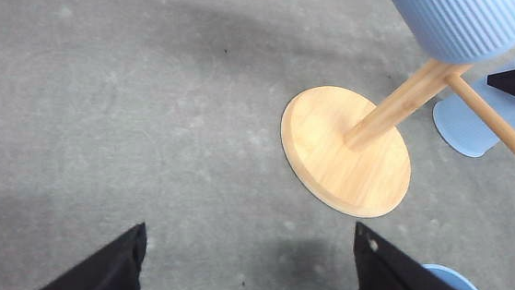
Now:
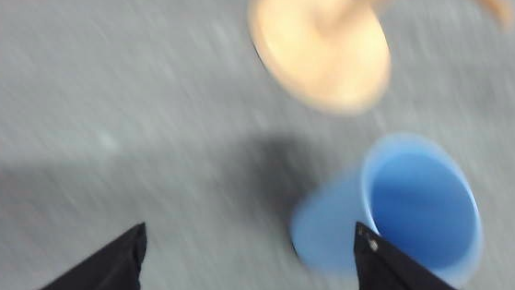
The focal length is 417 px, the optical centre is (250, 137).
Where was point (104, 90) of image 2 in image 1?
[146, 191]
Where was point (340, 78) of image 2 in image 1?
[365, 188]
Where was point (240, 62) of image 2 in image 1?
[271, 168]
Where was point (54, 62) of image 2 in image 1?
[105, 162]
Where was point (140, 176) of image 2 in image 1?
[172, 278]
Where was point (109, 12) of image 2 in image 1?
[157, 119]
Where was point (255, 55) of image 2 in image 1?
[285, 163]
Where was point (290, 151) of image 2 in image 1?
[317, 260]
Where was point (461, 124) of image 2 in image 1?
[485, 240]
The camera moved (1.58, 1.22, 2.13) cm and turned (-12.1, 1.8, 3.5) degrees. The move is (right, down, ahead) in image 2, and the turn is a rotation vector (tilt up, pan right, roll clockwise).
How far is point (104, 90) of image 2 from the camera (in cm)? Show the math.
Match in image 1: (146, 191)
Lens distortion: small
Without the rotation = (146, 191) rotated by (12.1, -1.8, -3.5) degrees = (133, 109)
Shift in x = 133 - 104 = 29 px
Pixels from centre = 133 - 250 = -117 px
Depth = (focal length × move right - pixels from centre × move ahead) / shift = (417 × 1.58 - (-117) × 2.13) / 29 = (658.86 - (-249.21)) / 29 = 908.07 / 29 = 31.3 cm
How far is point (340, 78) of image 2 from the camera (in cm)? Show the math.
Match in image 1: (365, 188)
Lens distortion: small
Without the rotation = (365, 188) rotated by (12.1, -1.8, -3.5) degrees = (351, 93)
Shift in y = 93 - 78 = 15 px
Pixels from centre = 93 - 137 = -44 px
Depth = (focal length × move down - pixels from centre × move ahead) / shift = (417 × 1.22 - (-44) × 2.13) / 15 = (508.74 - (-93.72)) / 15 = 602.46 / 15 = 40.2 cm
